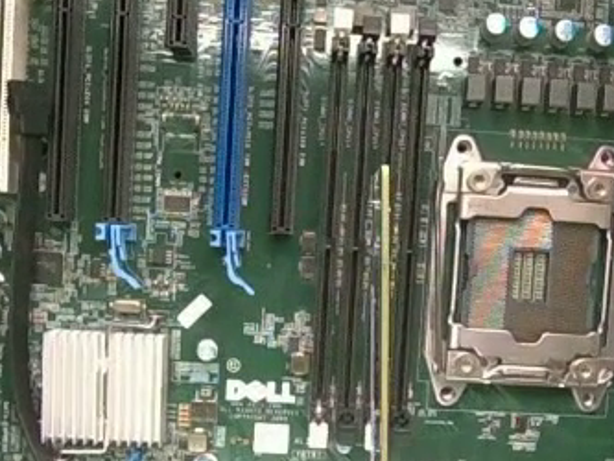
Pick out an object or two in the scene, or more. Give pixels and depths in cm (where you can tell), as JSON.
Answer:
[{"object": "heatsink", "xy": [106, 386], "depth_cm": 27.0}, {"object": "ram", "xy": [384, 327]}, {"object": "green motherboard", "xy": [179, 382], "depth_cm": 27.8}, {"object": "empty processor socket", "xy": [528, 279], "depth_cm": 27.5}]

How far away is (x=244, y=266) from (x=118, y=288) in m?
0.05

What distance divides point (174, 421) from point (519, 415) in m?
0.13

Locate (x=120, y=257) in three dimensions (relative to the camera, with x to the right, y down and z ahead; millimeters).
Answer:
(-67, 10, 266)

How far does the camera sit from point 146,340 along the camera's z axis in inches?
10.68

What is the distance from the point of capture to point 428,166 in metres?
0.28

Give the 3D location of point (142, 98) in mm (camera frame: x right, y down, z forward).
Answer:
(-61, -49, 279)

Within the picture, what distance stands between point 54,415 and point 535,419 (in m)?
0.18

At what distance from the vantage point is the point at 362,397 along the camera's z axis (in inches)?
10.77

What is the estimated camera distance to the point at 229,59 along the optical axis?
0.27 m

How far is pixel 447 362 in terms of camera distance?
273 mm

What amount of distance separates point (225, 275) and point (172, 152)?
0.166ft

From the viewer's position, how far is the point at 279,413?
0.28 m

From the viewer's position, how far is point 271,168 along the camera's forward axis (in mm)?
277

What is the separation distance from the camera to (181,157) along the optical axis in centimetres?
27.8
